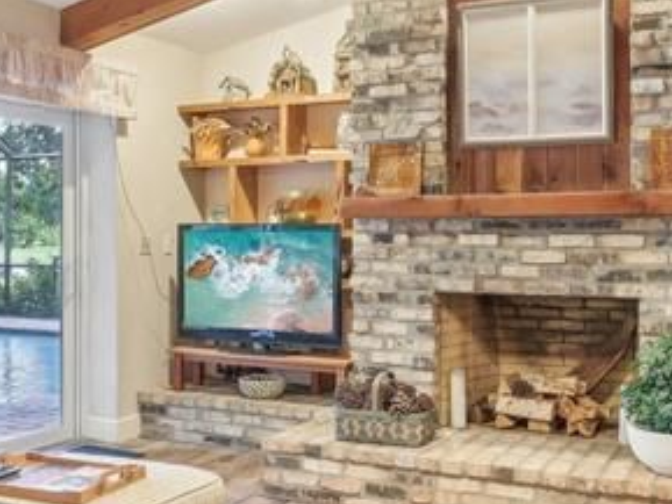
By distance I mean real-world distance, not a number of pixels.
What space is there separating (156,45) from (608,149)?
2.94 m

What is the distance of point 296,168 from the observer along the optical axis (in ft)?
18.8

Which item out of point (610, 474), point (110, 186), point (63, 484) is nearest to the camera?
point (63, 484)

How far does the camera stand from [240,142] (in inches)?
226

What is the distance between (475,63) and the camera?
4.42 meters

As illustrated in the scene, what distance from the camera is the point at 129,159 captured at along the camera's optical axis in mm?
5433

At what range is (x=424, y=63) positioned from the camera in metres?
4.51

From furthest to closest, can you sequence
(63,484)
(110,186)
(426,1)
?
1. (110,186)
2. (426,1)
3. (63,484)

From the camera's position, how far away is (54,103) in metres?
4.84

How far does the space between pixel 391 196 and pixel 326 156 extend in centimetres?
89

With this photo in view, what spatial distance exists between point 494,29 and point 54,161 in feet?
8.81

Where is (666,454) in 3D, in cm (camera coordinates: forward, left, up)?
(357, -131, -80)

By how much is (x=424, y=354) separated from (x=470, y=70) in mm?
1439

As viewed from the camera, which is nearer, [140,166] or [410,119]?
[410,119]

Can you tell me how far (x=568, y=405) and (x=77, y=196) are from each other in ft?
10.1

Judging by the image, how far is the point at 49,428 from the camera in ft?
17.3

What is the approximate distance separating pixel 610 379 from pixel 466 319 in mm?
788

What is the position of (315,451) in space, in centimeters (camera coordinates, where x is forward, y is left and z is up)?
(424, 10, -95)

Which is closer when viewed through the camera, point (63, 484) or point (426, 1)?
point (63, 484)

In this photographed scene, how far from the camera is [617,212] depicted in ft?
13.1

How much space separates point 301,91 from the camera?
5.46 metres

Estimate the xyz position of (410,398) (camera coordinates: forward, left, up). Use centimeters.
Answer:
(426, -36, -70)
